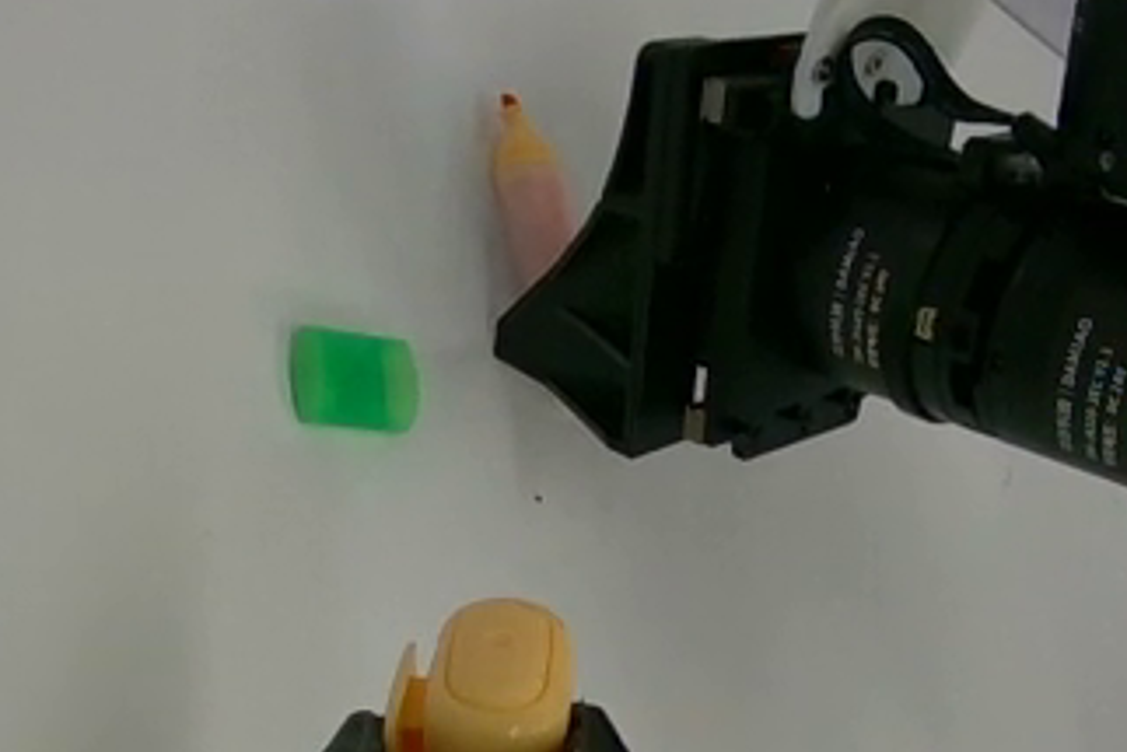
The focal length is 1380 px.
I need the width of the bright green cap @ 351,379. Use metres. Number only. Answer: 0.03
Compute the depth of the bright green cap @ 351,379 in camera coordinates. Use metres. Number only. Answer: 0.36
